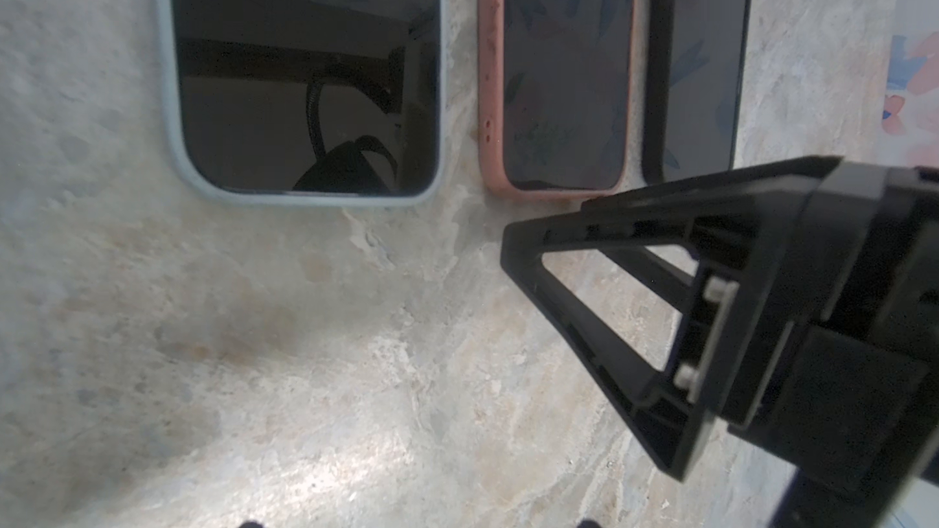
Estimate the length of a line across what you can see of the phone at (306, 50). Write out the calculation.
Real size ≈ 7.2 cm
Opposite edges: (161, 50), (440, 50)
Size in the image = 440 - 161 = 279 px
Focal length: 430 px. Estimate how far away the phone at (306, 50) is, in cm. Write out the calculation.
Depth = focal length × real size / size in the image = 430 × 7.2 / 279 = 11.1 cm
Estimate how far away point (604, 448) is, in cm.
21.9
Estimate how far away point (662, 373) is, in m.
0.110
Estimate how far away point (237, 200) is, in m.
0.103
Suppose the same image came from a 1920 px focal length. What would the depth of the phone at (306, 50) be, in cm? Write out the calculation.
Depth = focal length × real size / size in the image = 1920 × 7.2 / 279 = 49.5 cm
